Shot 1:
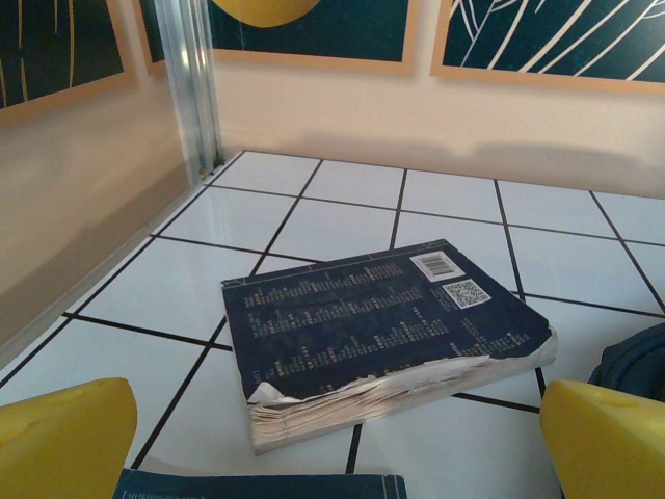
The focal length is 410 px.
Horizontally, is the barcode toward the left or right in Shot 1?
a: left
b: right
b
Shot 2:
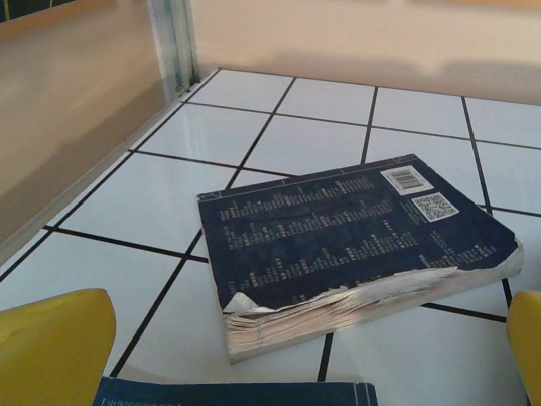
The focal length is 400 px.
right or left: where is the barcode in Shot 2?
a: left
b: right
b
